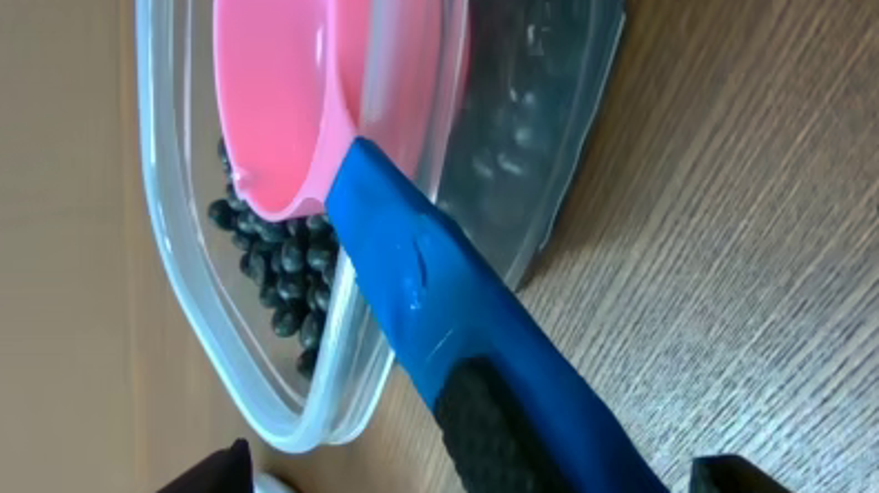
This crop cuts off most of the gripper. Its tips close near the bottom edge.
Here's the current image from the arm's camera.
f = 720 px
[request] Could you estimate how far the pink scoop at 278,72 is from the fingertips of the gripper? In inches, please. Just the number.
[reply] 4.5
